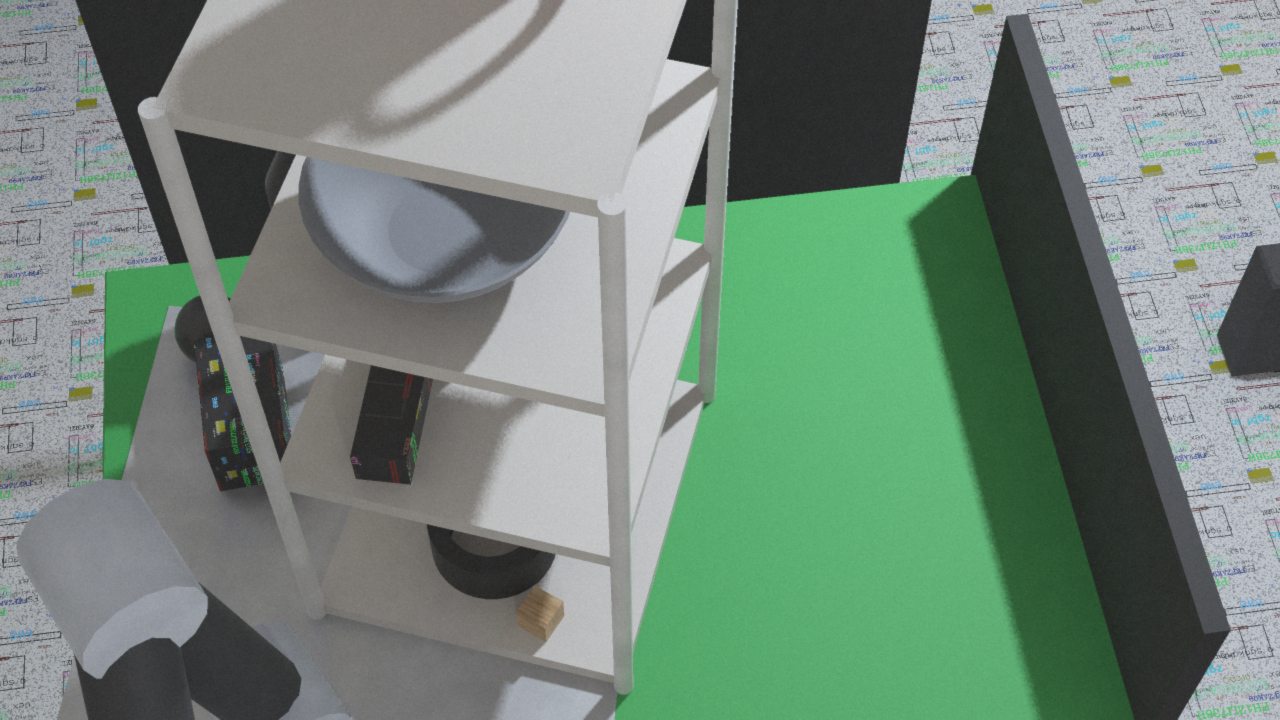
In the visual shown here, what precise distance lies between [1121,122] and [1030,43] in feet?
4.359

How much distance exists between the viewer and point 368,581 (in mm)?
1658

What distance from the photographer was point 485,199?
1.335 metres

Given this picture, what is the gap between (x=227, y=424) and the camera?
1677 mm

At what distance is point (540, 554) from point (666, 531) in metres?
0.126

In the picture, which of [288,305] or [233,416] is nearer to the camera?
[288,305]

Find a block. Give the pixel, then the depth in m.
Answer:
(540, 613), 1.611 m

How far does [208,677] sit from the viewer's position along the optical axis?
131.0 cm

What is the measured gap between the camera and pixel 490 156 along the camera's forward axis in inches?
42.78

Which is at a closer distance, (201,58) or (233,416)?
(201,58)

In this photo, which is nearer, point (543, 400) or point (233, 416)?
point (543, 400)

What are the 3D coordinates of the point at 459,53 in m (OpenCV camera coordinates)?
(-0.104, -0.177, 1.128)

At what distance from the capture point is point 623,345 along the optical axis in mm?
1177

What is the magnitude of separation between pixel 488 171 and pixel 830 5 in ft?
3.508

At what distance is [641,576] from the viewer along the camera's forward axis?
1660 millimetres

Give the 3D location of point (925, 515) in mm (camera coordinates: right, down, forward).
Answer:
(250, 136, 1710)

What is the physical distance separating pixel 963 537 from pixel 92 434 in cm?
143.9

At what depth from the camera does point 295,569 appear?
157.9cm
